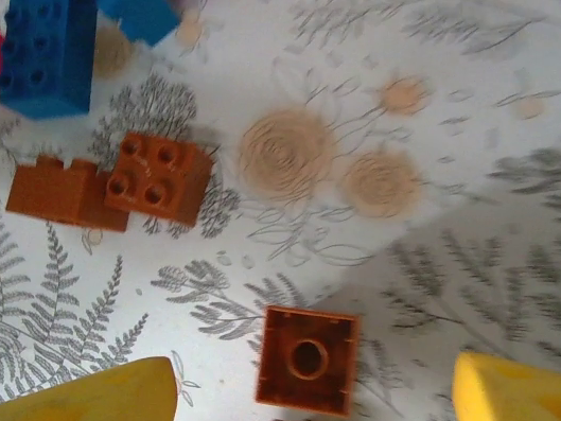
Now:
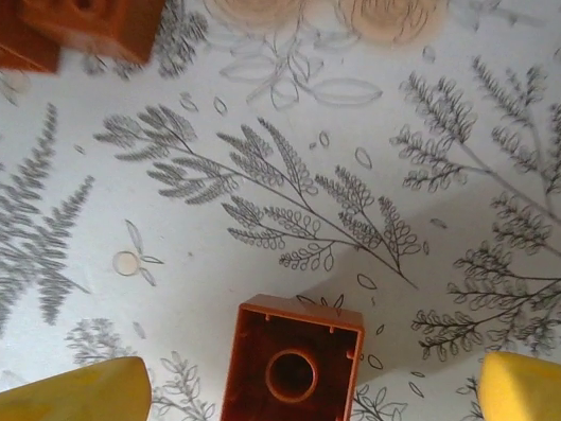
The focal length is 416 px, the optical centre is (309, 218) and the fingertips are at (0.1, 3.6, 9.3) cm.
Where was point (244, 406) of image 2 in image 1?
out of view
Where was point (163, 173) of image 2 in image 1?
[203, 314]
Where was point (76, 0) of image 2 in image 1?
[146, 195]
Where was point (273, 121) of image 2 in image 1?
[288, 276]
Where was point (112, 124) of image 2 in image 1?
[166, 273]
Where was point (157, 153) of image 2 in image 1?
[199, 297]
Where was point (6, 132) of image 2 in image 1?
[85, 275]
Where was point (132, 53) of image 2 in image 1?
[183, 224]
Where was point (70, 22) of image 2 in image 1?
[140, 207]
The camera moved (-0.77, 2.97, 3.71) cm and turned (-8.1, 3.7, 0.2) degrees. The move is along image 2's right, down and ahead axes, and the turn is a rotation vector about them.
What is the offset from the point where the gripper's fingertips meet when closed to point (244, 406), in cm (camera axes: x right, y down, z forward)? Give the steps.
In image 1: out of view, so can't triangulate
Estimated depth ≈ 10.7 cm
Right of the camera = (x - centre x) · depth / focal length = (244 - 309) · 10.7 / 416 = -1.7 cm
Down from the camera = (y - centre y) · depth / focal length = (406 - 218) · 10.7 / 416 = 4.8 cm
Offset = (right, down, depth) - fingertips = (-1.7, 4.8, 10.7) - (0.1, 3.6, 9.3) = (-1.8, 1.2, 1.4) cm
Is that point where the fingertips would close? maybe
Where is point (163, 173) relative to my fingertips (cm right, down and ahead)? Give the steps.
In image 1: (203, 314)
Lens distortion: small
Without the rotation = (203, 314) rotated by (8.1, -3.7, -0.2) degrees = (177, 255)
Parallax in y = 255 - 173 = 82 px
Pixels from centre = 255 - 218 = 37 px
Depth = (focal length · move down - pixels from centre · move ahead) / parallax = (416 · 2.97 - 37 · 3.71) / 82 = (1235.52 - 137.27) / 82 = 1098.25 / 82 = 13.4 cm
Right of the camera = (x - centre x) · depth / focal length = (163 - 309) · 13.4 / 416 = -4.7 cm
Down from the camera = (y - centre y) · depth / focal length = (173 - 218) · 13.4 / 416 = -1.4 cm
Offset = (right, down, depth) - fingertips = (-4.7, -1.4, 13.4) - (0.1, 3.6, 9.3) = (-4.8, -5.0, 4.1) cm
Is that point where the fingertips would close? no
